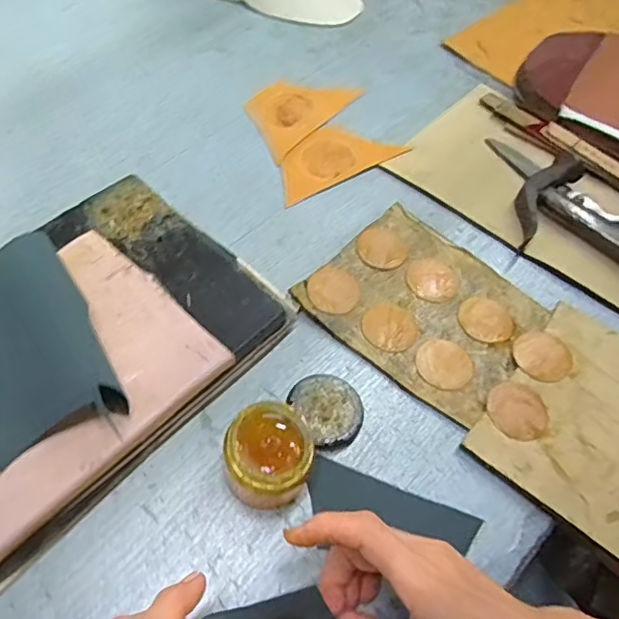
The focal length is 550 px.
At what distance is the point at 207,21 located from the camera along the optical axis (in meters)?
0.693

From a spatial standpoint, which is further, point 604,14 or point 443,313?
point 604,14

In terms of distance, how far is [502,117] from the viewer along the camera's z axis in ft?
2.095

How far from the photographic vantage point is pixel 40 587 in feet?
1.090

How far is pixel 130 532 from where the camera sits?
1.184 ft

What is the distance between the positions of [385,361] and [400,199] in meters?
0.182

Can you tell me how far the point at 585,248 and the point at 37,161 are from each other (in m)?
0.541

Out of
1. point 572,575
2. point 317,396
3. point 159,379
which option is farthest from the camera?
point 572,575

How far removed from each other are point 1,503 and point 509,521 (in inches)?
13.60

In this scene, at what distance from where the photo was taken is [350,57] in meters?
0.683

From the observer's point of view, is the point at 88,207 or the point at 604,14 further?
the point at 604,14

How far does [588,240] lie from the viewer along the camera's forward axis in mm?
545

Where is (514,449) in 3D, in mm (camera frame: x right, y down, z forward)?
(148, 103, 423)

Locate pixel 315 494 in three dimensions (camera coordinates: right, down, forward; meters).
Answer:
(0.003, 0.135, 0.399)

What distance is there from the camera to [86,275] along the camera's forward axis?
41.4 cm

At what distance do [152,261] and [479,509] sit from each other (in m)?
0.309

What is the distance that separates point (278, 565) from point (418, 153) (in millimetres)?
429

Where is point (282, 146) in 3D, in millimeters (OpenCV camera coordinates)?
(-32, -173, 586)

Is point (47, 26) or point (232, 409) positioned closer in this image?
point (232, 409)

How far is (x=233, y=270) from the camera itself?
1.438 ft

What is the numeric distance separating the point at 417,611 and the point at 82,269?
327 mm

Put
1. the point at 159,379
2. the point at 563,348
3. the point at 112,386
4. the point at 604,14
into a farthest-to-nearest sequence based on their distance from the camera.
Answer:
the point at 604,14, the point at 563,348, the point at 159,379, the point at 112,386

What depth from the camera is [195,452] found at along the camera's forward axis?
398 millimetres
